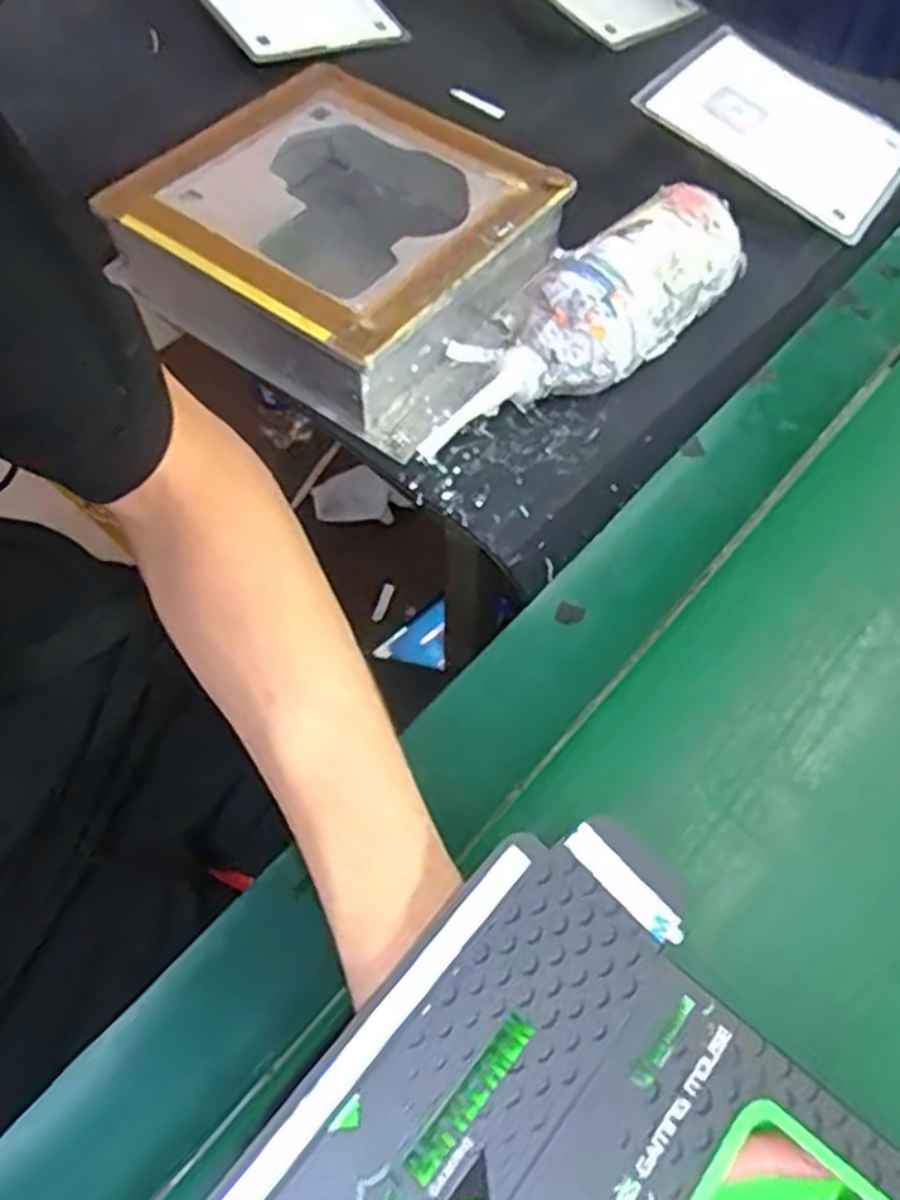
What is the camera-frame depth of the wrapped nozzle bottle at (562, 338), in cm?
47.5
